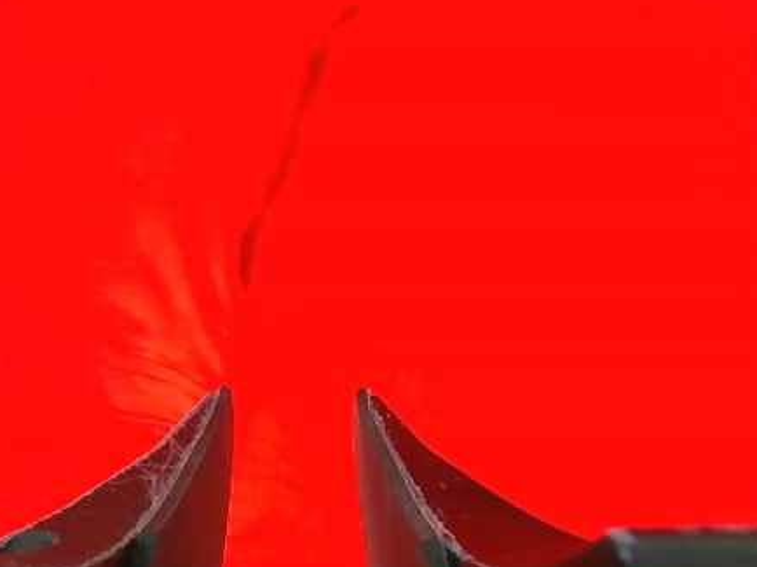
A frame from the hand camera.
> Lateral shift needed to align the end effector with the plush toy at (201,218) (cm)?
I can't see the plush toy here.
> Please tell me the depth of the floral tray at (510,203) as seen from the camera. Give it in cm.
I can't tell, because I don't see any floral tray.
